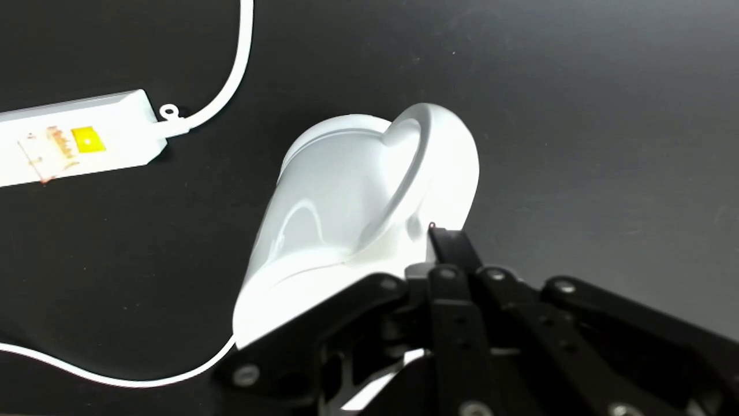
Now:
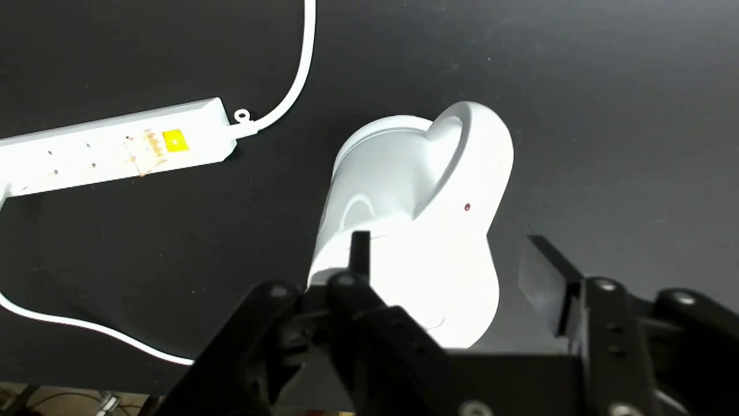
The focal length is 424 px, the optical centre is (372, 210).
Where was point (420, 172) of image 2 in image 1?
[373, 184]
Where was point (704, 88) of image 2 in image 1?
[680, 91]
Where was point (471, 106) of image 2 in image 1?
[431, 109]
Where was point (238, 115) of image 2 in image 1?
[164, 111]
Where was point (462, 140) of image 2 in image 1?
[420, 150]
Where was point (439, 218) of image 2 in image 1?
[390, 246]
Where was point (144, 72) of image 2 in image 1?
[48, 57]
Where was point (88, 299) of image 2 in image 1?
[0, 318]
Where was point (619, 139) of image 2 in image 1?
[591, 144]
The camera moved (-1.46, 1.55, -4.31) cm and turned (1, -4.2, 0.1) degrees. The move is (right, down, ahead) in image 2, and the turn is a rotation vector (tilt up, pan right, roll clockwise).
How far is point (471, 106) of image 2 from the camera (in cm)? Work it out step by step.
In image 1: (431, 109)
Lens distortion: small
Without the rotation = (431, 109) rotated by (-1, 4.2, -0.1) degrees = (463, 115)
Shift in y = 115 − 106 = 9 px, too small to triangulate
Depth ≈ 27.4 cm
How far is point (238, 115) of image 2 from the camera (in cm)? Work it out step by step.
In image 1: (164, 111)
Lens distortion: small
Without the rotation = (164, 111) rotated by (-1, 4.2, -0.1) degrees = (202, 122)
Shift in x = 202 − 238 = -36 px
Pixels from centre = 202 − 372 = -170 px
Depth = (focal length × move right − pixels from centre × move ahead) / shift = (424 × (-1.46) − (-170) × (-4.31)) / (-36) = (-619.04 − 732.7) / (-36) = -1351.74 / (-36) = 37.5 cm
